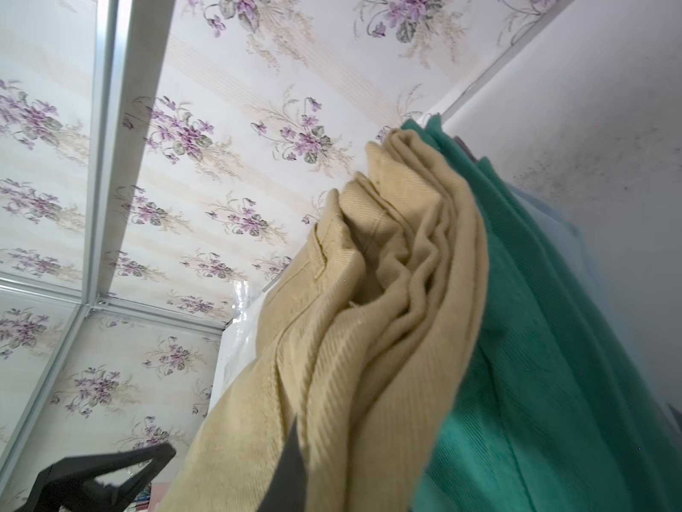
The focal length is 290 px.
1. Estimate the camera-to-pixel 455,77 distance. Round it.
40 cm
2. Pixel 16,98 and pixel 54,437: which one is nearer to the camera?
Pixel 16,98
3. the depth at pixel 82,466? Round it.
23 cm
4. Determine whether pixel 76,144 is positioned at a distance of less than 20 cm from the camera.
No
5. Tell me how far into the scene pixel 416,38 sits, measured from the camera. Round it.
37 cm
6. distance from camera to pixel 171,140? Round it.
47 cm
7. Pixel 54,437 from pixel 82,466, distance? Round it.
70 cm
